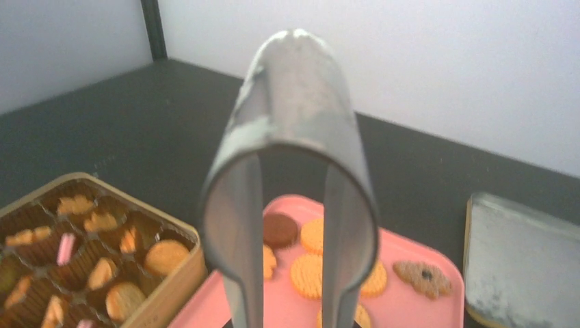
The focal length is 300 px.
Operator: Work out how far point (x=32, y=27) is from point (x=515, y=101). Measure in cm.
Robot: Approx. 88 cm.
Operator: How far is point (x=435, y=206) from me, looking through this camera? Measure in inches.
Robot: Approx. 16 in.
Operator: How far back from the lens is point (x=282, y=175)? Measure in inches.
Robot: Approx. 17 in.
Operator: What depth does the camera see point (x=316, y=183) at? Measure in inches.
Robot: Approx. 16 in.
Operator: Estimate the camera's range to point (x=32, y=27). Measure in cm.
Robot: Approx. 56 cm.
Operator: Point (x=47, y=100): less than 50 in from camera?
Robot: Yes.
